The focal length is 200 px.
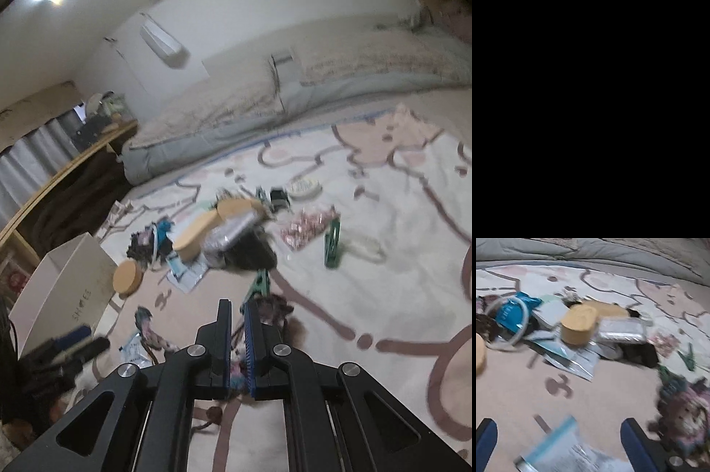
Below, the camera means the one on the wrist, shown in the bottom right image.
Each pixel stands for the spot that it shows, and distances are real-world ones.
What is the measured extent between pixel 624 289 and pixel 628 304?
10.6 cm

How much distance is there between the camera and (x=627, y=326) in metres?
0.294

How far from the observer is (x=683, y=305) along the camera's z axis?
1.882 ft

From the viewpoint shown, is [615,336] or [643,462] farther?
[615,336]

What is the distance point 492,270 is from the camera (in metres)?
0.428

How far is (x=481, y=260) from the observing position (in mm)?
609

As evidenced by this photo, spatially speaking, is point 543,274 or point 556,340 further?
point 543,274

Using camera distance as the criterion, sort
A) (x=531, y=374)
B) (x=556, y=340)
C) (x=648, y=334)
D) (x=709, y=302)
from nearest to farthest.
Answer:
(x=531, y=374) → (x=556, y=340) → (x=648, y=334) → (x=709, y=302)

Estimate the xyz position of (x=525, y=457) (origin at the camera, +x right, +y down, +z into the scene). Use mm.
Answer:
(-55, 88, 145)

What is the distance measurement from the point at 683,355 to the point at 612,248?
69.1 cm

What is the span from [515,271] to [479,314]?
9.99 inches

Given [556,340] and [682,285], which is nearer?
[556,340]

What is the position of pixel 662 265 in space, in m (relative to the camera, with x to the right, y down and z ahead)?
(0.371, -0.459, 0.900)

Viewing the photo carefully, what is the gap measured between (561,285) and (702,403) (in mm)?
388

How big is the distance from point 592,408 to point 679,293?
59.1cm

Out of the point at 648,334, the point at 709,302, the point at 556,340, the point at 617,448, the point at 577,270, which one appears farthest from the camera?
the point at 709,302

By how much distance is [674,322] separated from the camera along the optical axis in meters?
0.432

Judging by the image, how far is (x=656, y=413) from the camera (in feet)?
0.722

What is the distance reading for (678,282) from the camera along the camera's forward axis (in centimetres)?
88.2

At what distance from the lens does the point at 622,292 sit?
512 mm

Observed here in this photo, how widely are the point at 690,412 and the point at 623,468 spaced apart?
0.101 metres

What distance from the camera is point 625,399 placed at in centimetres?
22.7

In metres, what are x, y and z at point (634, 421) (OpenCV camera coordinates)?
(0.025, 0.038, 0.108)
